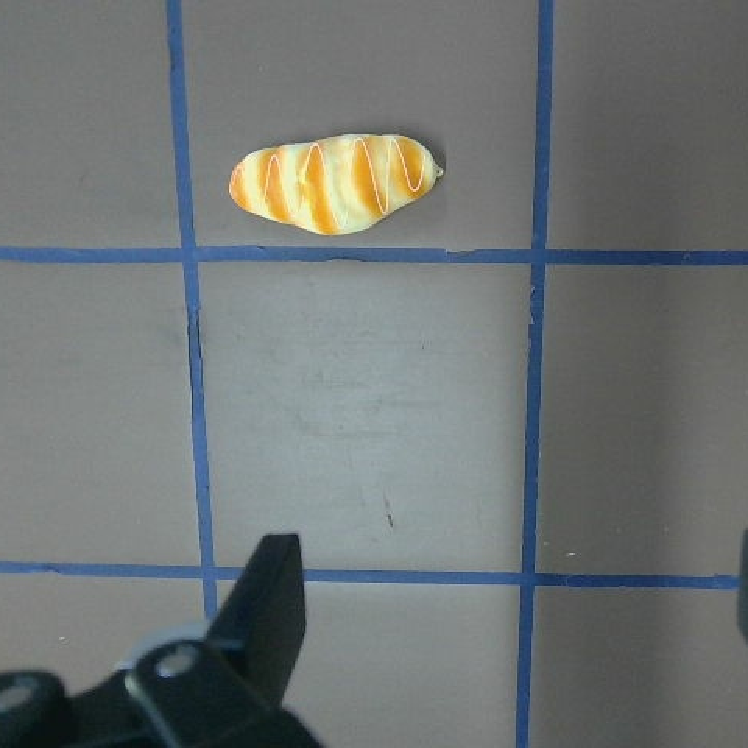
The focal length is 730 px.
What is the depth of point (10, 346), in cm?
51.9
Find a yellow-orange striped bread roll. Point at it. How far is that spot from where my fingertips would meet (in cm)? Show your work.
Where the fingertips would meet: pixel (522, 548), depth ≈ 15.9 cm
Yellow-orange striped bread roll: pixel (329, 186), depth ≈ 45.4 cm
Ahead = object depth - fingertip depth = 45.4 - 15.9 = 29.5 cm
Right of the fingertips ≈ -9.9 cm
Down from the fingertips ≈ -15.4 cm
Straight-line distance = √(ahead² + right² + down²) = √(29.5² + (-9.9)² + (-15.4)²) = 34.7 cm
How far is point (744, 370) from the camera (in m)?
0.51
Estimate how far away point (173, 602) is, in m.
0.56
